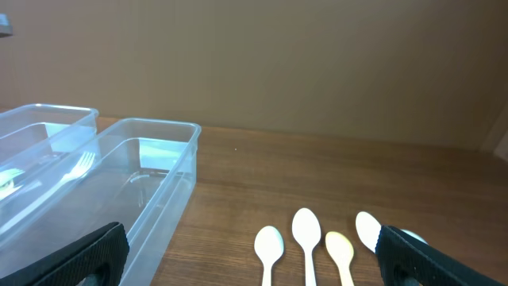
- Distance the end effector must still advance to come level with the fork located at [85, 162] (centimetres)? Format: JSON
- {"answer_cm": 22.5}
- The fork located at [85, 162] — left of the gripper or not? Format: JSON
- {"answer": true}
